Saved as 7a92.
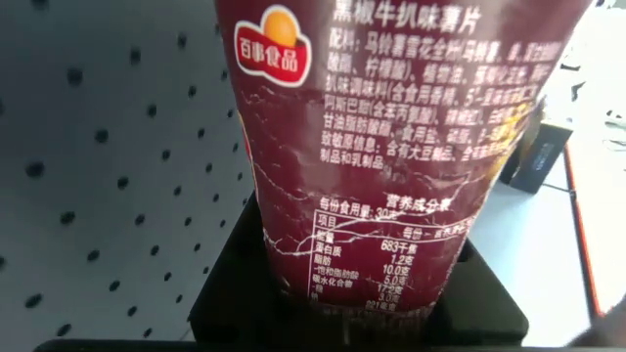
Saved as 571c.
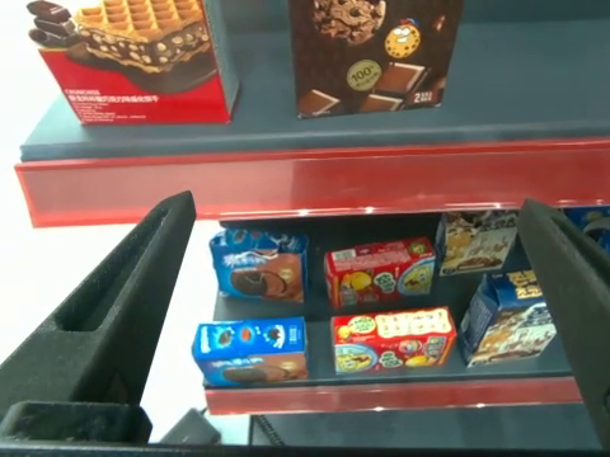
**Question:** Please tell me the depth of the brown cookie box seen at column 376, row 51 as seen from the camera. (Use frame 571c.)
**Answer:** 0.216 metres.

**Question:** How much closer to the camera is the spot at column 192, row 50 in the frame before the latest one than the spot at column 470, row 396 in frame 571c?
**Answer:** 0.345 metres.

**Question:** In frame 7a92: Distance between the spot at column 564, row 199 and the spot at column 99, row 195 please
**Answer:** 0.547 metres.

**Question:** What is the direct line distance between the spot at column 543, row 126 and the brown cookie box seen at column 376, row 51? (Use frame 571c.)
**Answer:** 0.104 metres.

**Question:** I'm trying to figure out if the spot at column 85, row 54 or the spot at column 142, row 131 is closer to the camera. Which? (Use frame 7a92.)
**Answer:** The spot at column 85, row 54.

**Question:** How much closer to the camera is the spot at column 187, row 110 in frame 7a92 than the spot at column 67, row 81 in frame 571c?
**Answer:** 0.063 metres.

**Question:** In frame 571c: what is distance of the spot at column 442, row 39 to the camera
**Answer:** 0.213 metres.

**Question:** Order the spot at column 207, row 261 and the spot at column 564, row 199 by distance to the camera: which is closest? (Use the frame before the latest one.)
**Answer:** The spot at column 207, row 261.

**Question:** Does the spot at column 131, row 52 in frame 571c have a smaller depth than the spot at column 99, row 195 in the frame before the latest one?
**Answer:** No.

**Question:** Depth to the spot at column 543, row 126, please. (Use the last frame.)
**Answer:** 0.228 metres.

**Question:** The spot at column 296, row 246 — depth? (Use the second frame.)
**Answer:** 0.529 metres.

